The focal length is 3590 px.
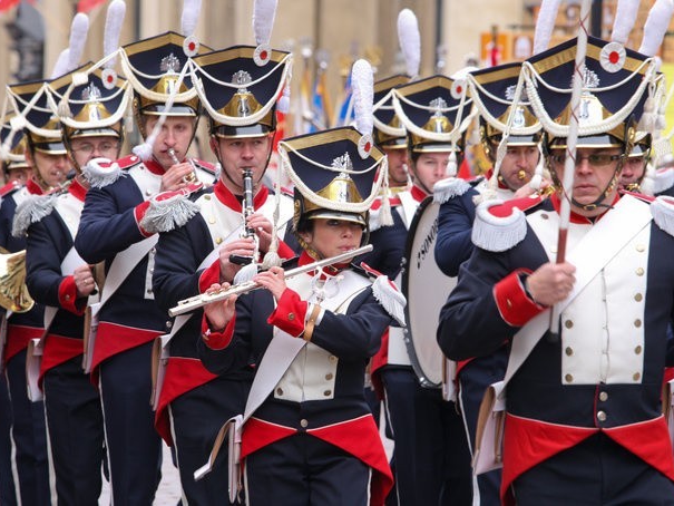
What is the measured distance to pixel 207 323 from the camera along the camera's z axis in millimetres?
12741

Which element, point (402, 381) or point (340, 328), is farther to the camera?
point (402, 381)

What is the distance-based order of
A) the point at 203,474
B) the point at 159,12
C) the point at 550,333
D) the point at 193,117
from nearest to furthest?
the point at 550,333, the point at 203,474, the point at 193,117, the point at 159,12

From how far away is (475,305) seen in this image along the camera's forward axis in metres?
11.0

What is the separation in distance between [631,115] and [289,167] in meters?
2.01

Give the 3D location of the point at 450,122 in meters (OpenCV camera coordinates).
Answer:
(0.57, -0.66, 18.17)

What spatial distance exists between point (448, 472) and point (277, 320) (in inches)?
205

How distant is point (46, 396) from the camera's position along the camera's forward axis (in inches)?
679

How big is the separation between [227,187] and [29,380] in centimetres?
364

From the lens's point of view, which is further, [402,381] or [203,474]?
[402,381]

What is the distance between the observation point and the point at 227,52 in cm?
1466

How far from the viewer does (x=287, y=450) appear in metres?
12.6

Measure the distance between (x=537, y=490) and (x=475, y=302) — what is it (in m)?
0.64

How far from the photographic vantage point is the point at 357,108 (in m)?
13.5

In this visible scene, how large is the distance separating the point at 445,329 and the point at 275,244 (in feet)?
7.44

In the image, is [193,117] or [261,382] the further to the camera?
[193,117]

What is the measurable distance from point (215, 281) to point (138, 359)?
2.56 meters

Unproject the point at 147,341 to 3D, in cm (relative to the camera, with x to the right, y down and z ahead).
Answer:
(-84, 39, 1592)

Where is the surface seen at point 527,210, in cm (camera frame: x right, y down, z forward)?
(61, -14, 1149)

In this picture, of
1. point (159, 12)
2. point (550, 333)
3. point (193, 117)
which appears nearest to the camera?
point (550, 333)

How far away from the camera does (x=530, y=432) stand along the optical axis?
36.7 ft

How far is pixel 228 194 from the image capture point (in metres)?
14.6

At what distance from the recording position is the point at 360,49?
66063mm
